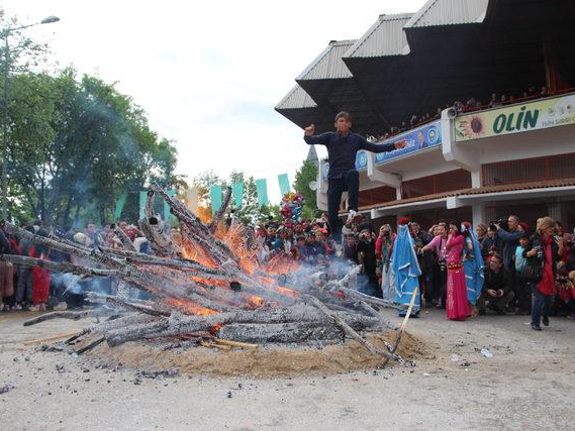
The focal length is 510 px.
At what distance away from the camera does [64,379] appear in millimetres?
5153

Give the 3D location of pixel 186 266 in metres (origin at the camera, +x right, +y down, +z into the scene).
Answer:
(-1.25, 0.64, 6.25)

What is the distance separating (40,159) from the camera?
31391 millimetres

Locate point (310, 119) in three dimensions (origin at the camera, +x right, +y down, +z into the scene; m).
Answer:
(1.57, -6.49, 34.29)

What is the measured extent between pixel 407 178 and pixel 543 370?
859 inches

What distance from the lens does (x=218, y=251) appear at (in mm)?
6872

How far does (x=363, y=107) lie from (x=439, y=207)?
37.1ft

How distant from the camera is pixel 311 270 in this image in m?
7.24

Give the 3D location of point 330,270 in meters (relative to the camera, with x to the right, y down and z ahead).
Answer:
(0.67, 0.84, 7.79)

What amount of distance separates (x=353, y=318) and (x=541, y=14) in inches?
710

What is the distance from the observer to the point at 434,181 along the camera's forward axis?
2465 cm

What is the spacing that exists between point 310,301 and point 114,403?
2.56 m

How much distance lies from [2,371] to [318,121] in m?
30.5

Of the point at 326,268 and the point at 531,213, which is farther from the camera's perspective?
the point at 531,213

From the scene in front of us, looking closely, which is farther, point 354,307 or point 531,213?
point 531,213

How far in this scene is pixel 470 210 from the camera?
2262 cm

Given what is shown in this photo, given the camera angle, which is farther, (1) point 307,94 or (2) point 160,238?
(1) point 307,94

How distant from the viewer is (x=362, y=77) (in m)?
27.2

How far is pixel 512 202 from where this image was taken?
68.7 feet

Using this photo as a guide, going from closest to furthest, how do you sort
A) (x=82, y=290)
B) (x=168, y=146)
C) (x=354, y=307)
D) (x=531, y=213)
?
(x=354, y=307)
(x=82, y=290)
(x=531, y=213)
(x=168, y=146)

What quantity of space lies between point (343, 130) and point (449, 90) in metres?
23.9

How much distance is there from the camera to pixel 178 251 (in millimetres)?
7120

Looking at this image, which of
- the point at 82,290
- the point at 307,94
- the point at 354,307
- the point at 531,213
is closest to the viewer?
the point at 354,307
